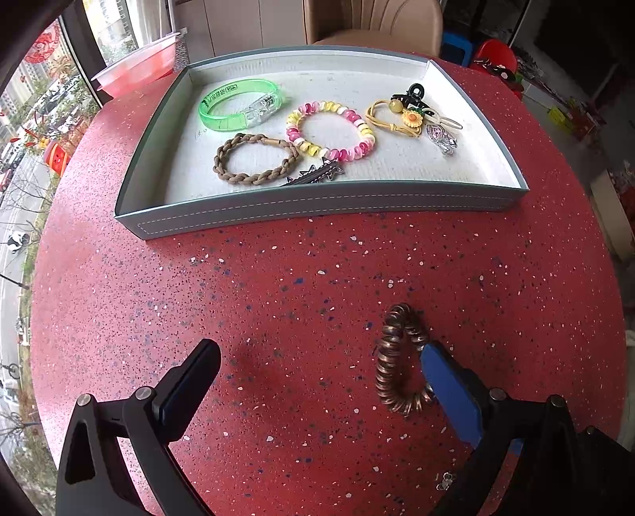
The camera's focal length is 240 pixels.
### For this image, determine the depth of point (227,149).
Approximately 6.2in.

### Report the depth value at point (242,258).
Approximately 5.5in.

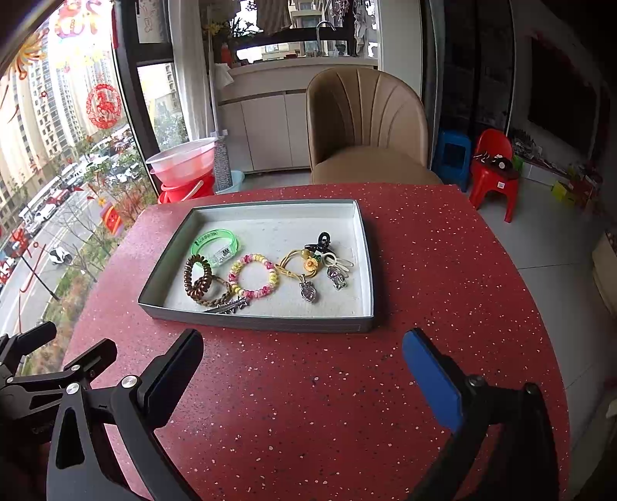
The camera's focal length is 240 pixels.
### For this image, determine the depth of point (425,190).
Approximately 17.7in.

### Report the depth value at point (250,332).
Approximately 10.3in.

